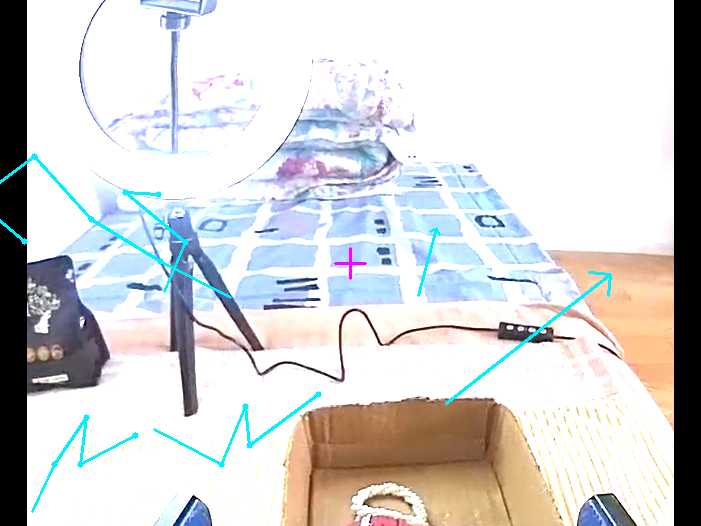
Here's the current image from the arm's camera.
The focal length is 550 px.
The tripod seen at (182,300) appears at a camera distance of 53.2 centimeters.
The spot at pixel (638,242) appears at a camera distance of 179.6 centimeters.
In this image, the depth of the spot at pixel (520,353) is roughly 59.8 centimeters.
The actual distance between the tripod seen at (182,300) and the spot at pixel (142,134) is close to 81.3 centimeters.
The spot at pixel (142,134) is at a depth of 119.6 centimeters.
